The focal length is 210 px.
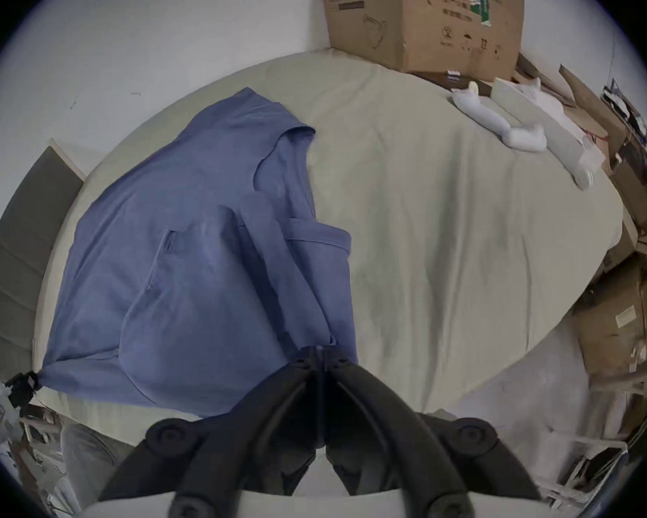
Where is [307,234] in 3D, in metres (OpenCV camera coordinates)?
(-0.014, -0.022, 0.189)

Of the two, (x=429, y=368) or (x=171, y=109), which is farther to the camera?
(x=171, y=109)

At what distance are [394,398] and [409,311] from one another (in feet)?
0.312

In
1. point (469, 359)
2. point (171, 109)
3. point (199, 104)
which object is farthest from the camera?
point (171, 109)

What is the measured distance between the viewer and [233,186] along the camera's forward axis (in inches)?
9.25

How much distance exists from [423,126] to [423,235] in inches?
7.79

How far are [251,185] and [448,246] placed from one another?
0.705 feet

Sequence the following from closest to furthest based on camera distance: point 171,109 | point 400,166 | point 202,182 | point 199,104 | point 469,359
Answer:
point 469,359 → point 400,166 → point 202,182 → point 199,104 → point 171,109

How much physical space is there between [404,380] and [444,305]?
0.064m

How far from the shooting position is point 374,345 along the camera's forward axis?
0.144 metres

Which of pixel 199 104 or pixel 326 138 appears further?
pixel 199 104

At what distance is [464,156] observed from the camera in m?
0.215

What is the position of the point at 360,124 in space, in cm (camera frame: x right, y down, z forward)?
(5.3, -19.1, 26.2)

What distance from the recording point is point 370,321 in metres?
0.150

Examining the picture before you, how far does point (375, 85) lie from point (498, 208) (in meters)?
0.353

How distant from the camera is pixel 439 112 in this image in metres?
0.270

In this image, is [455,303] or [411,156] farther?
[411,156]

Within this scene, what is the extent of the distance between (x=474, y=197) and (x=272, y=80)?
567mm

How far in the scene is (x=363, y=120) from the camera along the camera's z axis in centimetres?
26.6

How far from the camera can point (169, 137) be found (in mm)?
377

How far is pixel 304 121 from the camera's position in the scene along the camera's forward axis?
0.280 meters

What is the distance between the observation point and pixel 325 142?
247 millimetres

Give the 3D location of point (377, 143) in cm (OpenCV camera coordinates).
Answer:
(6.8, -14.4, 23.7)
